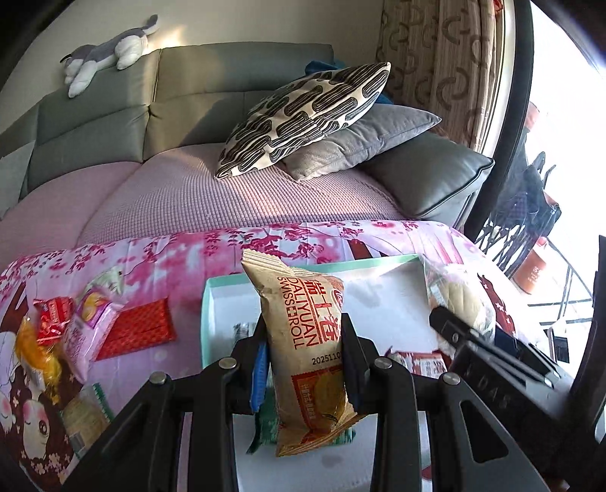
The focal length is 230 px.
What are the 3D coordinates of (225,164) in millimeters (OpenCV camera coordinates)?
(-165, -209, 453)

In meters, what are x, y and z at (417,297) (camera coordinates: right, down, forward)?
(0.154, 0.049, 0.282)

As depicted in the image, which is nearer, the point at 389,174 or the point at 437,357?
the point at 437,357

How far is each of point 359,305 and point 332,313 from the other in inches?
6.80

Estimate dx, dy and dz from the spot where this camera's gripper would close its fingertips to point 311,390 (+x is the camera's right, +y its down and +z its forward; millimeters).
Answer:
(4, 20, -44)

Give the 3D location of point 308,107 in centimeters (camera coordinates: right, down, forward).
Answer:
(1.3, -29.7, 38.1)

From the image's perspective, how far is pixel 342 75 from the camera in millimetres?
342

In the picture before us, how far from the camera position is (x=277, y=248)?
1.052 ft

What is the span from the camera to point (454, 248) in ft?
1.254

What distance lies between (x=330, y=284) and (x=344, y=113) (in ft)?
1.361

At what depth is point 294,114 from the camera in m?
0.395

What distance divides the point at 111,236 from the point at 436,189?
0.672 meters

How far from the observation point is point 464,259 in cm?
36.0

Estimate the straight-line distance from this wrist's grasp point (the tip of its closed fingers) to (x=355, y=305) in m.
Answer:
0.147

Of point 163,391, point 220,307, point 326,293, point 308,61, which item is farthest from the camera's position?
point 308,61

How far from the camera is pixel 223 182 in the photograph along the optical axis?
1.436ft

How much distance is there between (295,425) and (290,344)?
1.58 inches

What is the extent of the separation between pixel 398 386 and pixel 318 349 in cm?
3.8

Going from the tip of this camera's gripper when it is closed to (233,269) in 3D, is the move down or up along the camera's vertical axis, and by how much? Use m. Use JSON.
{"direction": "up", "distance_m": 0.024}

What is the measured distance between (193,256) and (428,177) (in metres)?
0.502

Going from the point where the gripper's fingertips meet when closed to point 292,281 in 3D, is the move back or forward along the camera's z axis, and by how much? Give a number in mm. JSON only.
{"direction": "back", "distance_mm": 23}

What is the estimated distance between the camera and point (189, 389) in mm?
66

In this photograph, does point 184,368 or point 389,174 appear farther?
point 389,174

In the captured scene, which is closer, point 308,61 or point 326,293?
point 326,293

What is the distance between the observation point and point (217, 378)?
0.222 ft

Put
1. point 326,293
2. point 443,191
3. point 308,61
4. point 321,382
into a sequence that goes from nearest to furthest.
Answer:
point 321,382, point 326,293, point 443,191, point 308,61

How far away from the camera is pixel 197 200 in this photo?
0.395 m
